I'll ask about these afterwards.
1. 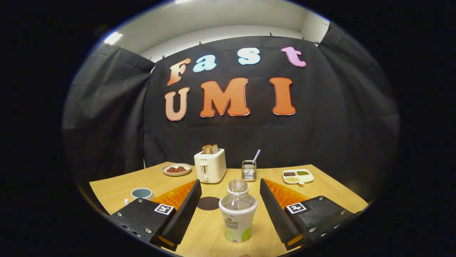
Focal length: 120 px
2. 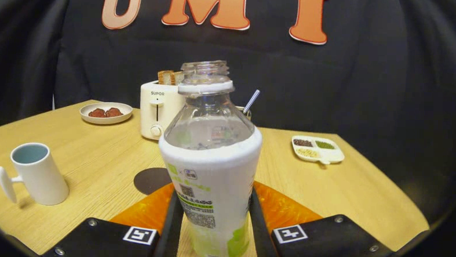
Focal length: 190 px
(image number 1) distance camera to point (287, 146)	659 mm
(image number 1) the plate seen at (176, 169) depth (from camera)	598 mm
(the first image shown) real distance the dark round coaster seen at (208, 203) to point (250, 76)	819 mm
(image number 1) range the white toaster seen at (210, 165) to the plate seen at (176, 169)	249 mm
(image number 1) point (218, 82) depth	740 mm
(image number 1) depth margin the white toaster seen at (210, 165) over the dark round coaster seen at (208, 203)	182 mm
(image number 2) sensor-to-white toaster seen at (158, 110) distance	445 mm
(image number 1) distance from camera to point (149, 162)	980 mm
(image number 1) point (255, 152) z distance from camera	708 mm
